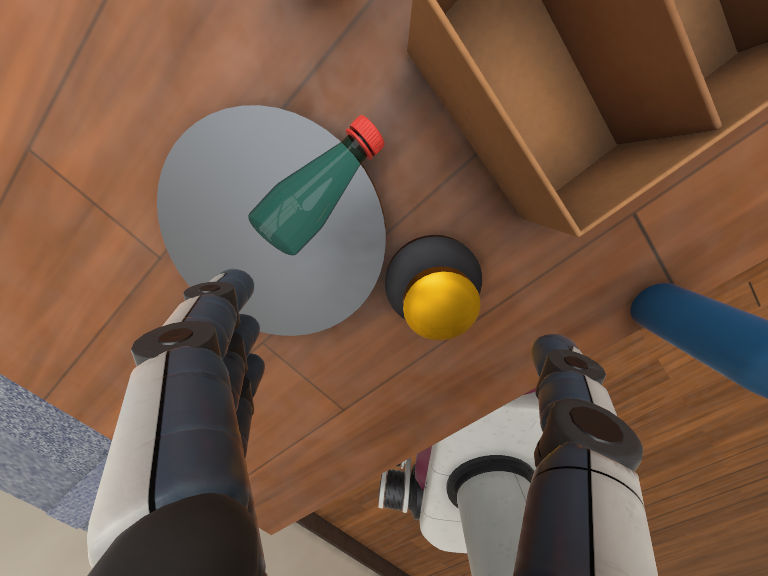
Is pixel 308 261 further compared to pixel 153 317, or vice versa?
pixel 153 317

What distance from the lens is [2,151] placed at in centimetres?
21.8

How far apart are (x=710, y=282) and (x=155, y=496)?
0.380 m

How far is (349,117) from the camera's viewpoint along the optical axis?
0.201m

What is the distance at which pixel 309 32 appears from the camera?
0.183 meters

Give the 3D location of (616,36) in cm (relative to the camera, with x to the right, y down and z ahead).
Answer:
(12.6, -13.7, 14.7)

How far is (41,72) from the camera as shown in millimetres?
197

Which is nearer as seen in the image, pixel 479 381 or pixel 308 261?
pixel 308 261

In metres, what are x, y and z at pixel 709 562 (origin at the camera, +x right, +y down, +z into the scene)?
(1.973, 1.664, 1.640)

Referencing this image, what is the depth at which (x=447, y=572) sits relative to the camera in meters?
1.783

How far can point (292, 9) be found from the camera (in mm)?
179

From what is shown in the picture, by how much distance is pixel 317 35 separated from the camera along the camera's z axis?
184 millimetres

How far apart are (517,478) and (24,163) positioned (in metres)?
0.804

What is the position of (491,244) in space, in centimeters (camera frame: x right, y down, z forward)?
(9.3, -3.8, 23.3)

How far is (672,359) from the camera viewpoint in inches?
43.60

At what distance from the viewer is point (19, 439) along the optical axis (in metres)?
0.559

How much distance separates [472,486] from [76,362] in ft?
2.143

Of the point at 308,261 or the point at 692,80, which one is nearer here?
the point at 692,80

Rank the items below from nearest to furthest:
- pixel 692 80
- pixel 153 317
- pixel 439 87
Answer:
pixel 692 80, pixel 439 87, pixel 153 317

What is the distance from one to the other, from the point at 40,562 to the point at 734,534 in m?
3.174

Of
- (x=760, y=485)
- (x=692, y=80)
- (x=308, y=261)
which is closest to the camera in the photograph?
(x=692, y=80)

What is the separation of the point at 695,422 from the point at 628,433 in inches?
73.35

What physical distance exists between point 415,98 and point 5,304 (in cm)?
43.9
